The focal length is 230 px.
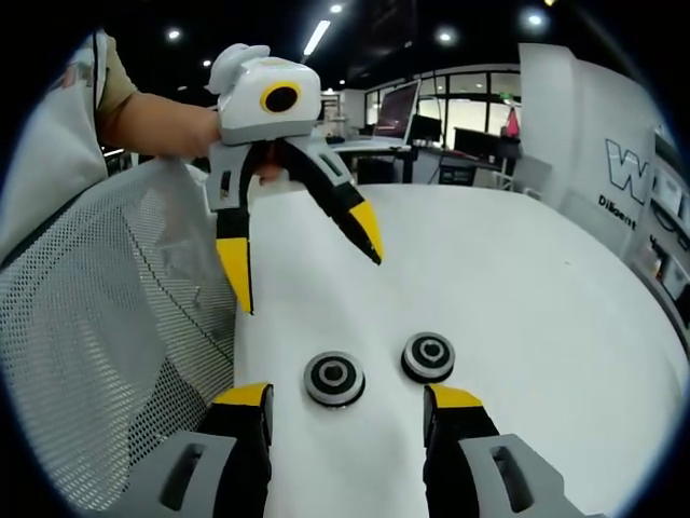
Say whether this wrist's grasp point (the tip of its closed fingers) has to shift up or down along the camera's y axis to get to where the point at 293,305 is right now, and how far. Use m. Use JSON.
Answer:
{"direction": "up", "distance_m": 0.028}

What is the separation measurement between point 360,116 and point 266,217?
179.71 inches

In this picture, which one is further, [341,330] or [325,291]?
[325,291]

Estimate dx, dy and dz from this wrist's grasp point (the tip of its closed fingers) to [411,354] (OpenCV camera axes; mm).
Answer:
(44, 1, 37)

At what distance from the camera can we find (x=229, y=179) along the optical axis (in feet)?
0.46

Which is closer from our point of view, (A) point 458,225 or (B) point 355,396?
(B) point 355,396

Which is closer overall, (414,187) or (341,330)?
(341,330)

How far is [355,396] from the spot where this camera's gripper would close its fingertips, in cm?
2.8

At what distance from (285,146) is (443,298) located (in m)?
0.22

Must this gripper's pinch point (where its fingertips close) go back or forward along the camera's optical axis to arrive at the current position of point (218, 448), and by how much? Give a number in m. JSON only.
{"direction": "back", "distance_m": 0.080}

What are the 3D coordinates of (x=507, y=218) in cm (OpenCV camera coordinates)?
(41.3, -14.0, 47.3)

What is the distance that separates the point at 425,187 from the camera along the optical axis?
0.62m

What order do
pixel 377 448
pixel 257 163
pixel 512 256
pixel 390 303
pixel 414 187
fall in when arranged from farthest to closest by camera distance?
pixel 414 187, pixel 512 256, pixel 390 303, pixel 257 163, pixel 377 448

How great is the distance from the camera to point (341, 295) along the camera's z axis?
0.24 meters

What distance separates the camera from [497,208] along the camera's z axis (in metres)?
0.53

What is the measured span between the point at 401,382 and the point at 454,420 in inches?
3.86

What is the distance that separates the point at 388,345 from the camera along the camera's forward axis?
0.19 m

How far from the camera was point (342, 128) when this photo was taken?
139.75 inches

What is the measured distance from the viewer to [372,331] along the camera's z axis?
0.20m

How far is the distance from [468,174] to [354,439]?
2.35 metres

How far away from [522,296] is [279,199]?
52.6 cm

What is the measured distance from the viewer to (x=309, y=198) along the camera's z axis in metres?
0.51

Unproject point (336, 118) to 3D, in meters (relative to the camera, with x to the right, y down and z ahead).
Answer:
(-0.200, -2.789, 3.429)

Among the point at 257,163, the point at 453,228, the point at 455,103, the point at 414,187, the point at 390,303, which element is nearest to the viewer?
the point at 257,163

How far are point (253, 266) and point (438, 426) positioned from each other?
0.28 m

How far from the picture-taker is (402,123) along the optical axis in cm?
60.3

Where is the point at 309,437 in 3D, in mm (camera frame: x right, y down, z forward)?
(-26, 112, 124)
